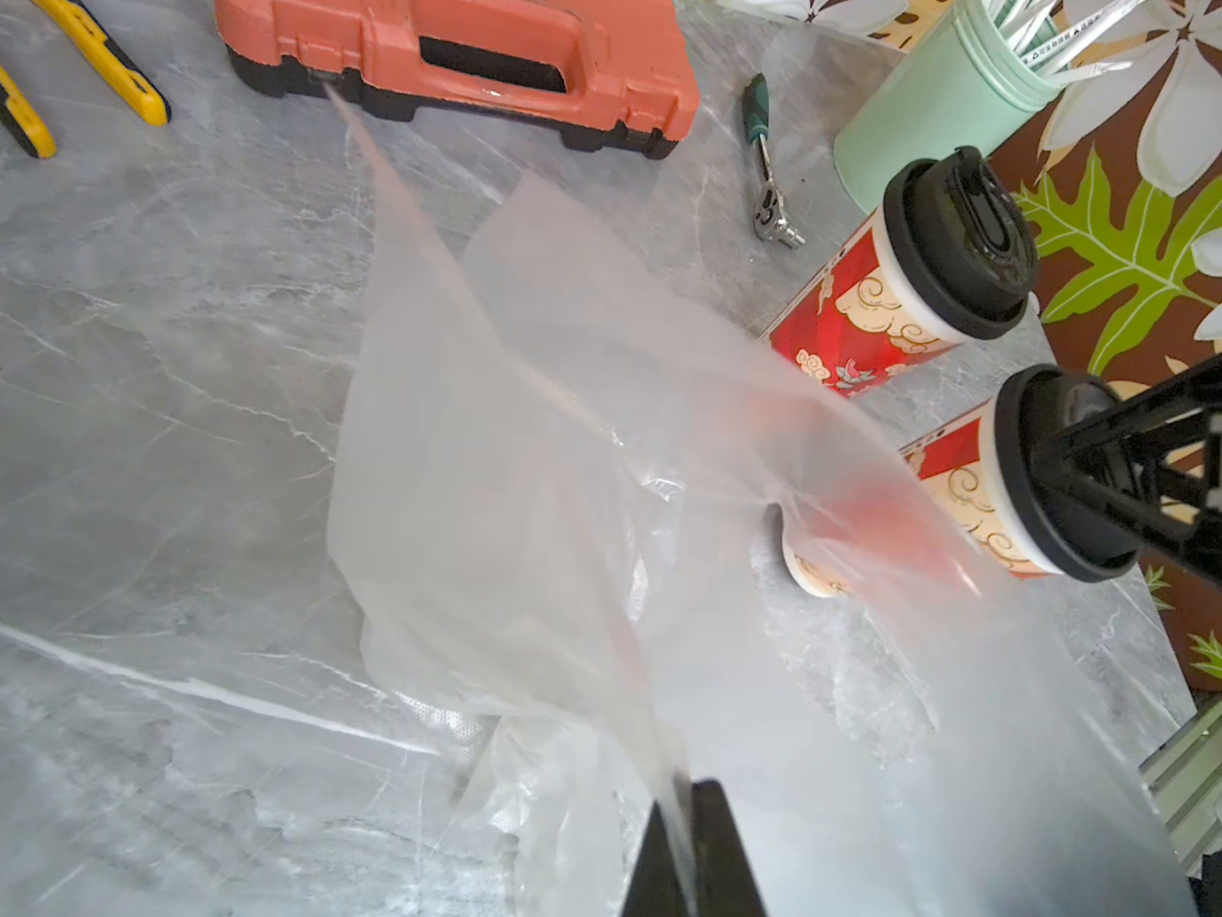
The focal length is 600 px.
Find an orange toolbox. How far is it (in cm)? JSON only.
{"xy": [533, 36], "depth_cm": 36.3}
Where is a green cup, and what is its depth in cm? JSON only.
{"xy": [959, 96], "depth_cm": 45.5}
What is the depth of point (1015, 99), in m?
0.44
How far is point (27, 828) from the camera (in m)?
0.21
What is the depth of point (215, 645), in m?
0.25
